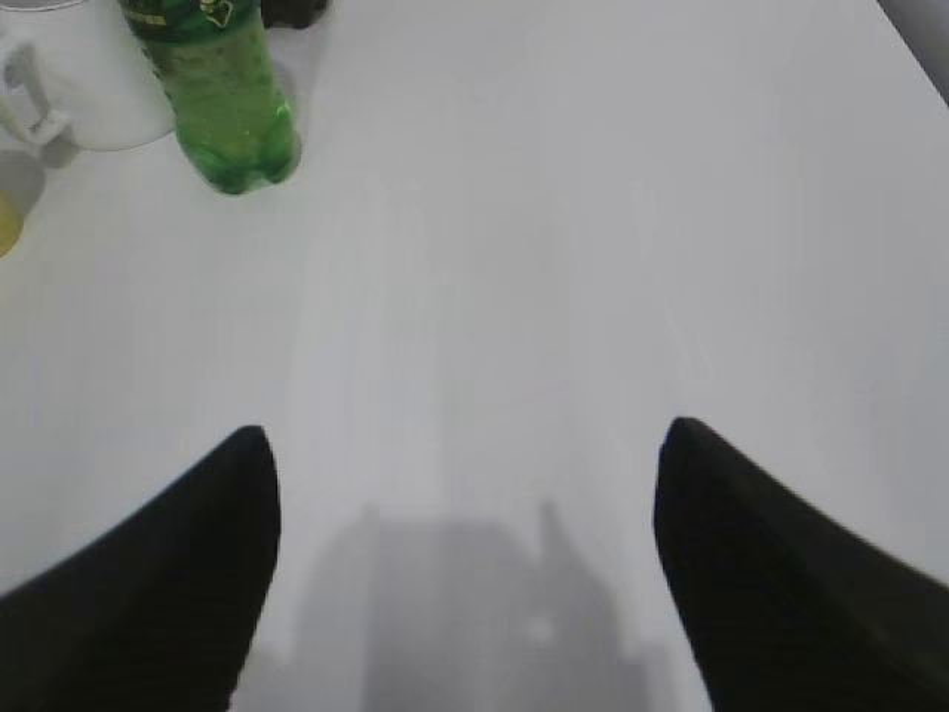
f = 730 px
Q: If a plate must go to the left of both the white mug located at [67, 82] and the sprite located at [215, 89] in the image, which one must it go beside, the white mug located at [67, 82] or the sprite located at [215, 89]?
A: The white mug
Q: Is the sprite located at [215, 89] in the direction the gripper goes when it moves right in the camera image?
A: No
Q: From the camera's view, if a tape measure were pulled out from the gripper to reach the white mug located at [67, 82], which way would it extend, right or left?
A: Left
